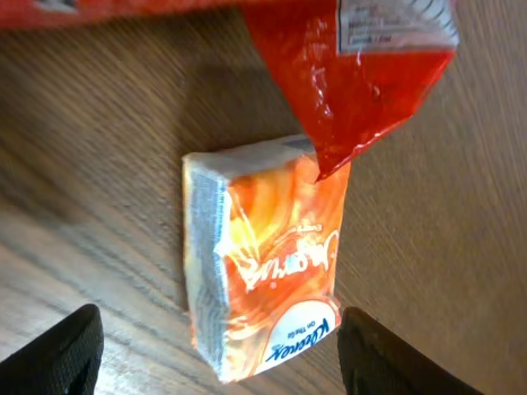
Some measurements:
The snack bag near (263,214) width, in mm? 51mm, roughly.
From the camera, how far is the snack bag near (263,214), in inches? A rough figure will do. Close to 4in.
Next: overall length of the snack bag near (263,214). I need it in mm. About 75mm.
